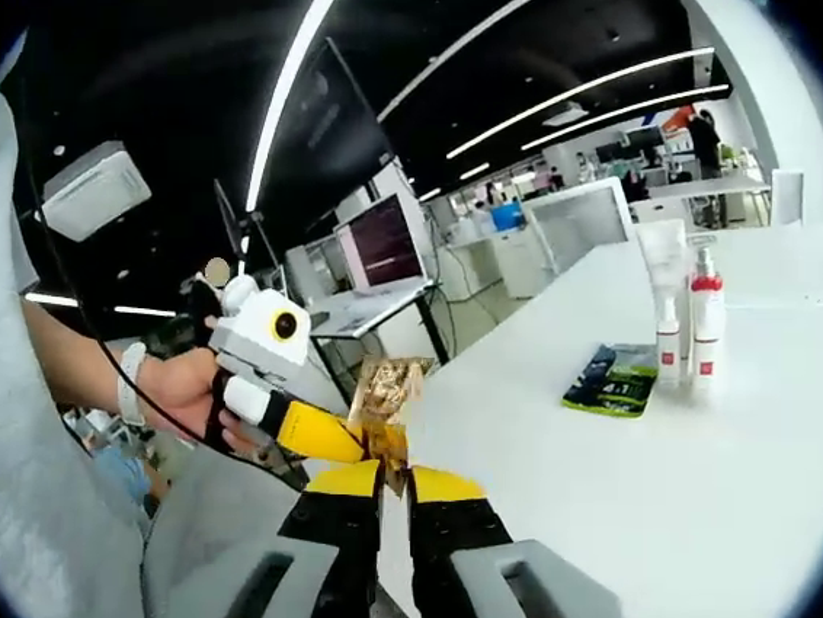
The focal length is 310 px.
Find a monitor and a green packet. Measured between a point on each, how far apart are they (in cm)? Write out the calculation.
Monitor: pixel (378, 243), depth ≈ 80.9 cm
Green packet: pixel (614, 384), depth ≈ 30.1 cm
Difference in the image plane ≈ 42.5 cm
Depth difference = 80.9 - 30.1 = 50.8 cm
Straight-line distance = √(difference in the image plane² + depth difference²) = √(42.5² + 50.8²) = 66.2 cm
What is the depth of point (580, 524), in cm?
17.5
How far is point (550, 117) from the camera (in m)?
4.020
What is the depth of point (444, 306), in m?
3.924
